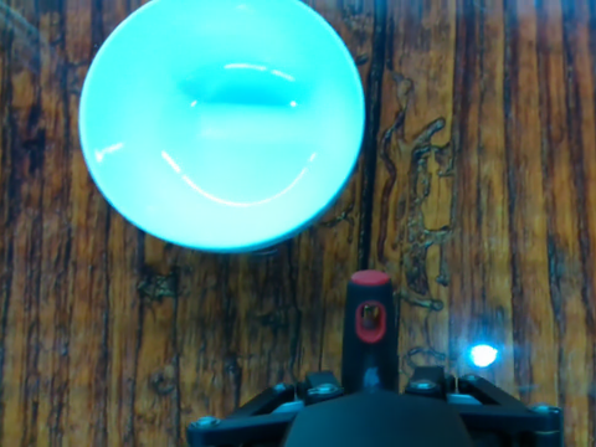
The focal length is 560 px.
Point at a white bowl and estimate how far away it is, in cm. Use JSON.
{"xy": [221, 101], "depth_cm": 37.3}
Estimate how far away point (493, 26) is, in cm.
41.1
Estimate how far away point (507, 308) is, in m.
0.380
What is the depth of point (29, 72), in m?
0.380
